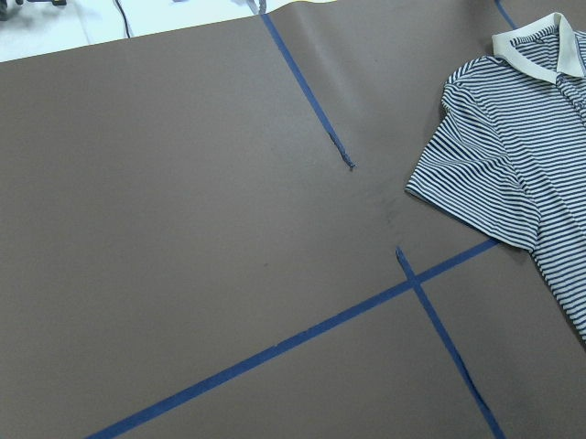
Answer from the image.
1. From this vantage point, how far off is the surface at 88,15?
25.4 inches
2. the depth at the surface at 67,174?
17.0 inches
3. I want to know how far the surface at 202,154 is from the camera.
18.6 inches
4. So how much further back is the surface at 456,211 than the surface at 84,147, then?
2.6 inches
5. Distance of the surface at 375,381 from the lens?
16.3 inches
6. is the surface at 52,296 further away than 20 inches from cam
nope
